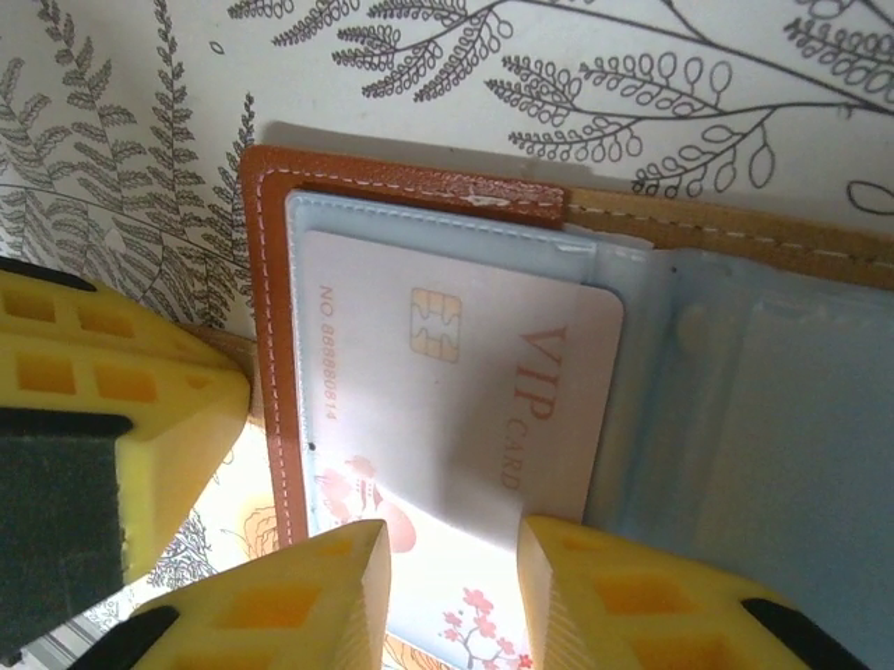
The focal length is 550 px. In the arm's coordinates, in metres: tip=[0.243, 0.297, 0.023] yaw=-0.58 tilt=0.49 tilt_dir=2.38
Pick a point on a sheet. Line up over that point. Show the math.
Sheet: at (468, 621)
Spot straight below the gripper: (473, 520)
Gap right in the picture: about -0.003 m
Gap up in the picture: about -0.028 m
Picture right, in the arm's axes = (cos(yaw), sin(yaw)) = (cos(-0.58), sin(-0.58)) = (0.836, -0.548)
Picture up, in the arm's axes = (-sin(yaw), cos(yaw)) = (0.548, 0.836)
Move = gap right * picture right + gap up * picture up = -0.003 * (0.836, -0.548) + (-0.028) * (0.548, 0.836) = (-0.018, -0.022) m
Goal = tip + move = (0.243, 0.297) + (-0.018, -0.022) = (0.225, 0.275) m
Length of the move = sqrt((-0.018)^2 + (-0.022)^2) = 0.028 m
Lined up to begin with (within 0.02 m)? 0.028 >= 0.02, so no
